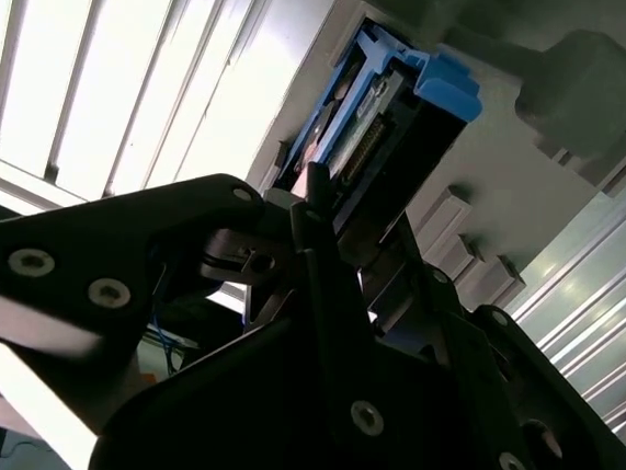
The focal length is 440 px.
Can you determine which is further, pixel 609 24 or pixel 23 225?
pixel 609 24

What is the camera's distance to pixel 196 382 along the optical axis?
6.7cm

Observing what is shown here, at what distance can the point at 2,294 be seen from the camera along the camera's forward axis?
0.203 feet

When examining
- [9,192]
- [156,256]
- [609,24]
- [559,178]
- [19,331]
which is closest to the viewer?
[19,331]

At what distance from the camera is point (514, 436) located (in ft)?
0.242

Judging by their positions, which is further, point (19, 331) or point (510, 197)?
point (510, 197)

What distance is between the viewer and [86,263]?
72 mm

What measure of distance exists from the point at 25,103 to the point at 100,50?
6.4cm

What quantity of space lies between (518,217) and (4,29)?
1.107 feet

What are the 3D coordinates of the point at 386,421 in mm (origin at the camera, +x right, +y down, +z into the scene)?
(11, 29, 67)

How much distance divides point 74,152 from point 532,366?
11.63 inches

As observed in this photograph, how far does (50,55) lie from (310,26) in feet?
0.512

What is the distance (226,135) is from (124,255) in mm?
213

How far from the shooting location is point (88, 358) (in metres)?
0.066

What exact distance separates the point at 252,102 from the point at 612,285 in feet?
0.968

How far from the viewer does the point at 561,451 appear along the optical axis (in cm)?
9.2

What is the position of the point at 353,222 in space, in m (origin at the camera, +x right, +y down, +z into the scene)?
(0.012, -0.004, 0.132)

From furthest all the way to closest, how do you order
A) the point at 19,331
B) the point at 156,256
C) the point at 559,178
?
the point at 559,178, the point at 156,256, the point at 19,331

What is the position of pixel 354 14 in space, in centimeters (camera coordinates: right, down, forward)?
(2.3, -12.0, 23.5)

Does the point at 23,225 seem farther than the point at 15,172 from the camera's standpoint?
No

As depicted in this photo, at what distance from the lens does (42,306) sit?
0.206 ft

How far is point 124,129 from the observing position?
0.280 m

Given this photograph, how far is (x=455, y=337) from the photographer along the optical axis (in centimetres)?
9.5
